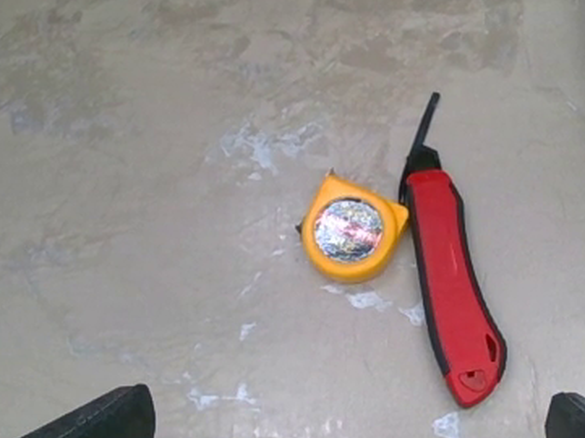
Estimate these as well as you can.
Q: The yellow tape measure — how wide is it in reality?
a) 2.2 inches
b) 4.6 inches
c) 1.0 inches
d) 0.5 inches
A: a
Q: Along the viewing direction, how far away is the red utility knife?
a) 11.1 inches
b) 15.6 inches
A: b
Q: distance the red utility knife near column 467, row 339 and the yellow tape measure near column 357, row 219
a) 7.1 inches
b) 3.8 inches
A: b
